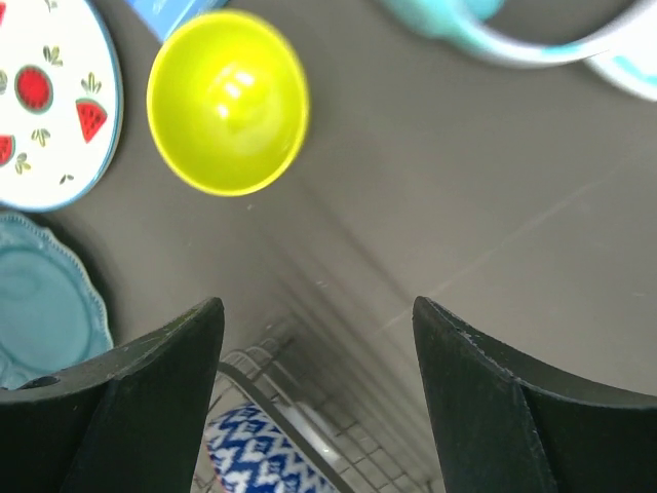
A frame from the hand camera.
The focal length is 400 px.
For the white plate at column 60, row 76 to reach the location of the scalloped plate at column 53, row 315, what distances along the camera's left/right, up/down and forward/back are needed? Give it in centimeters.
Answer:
Left by 4.8 cm / down by 21.3 cm / forward by 6.2 cm.
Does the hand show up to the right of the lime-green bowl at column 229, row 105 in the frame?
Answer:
Yes.
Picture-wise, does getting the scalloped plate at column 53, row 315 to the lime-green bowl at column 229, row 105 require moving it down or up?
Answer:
Up.
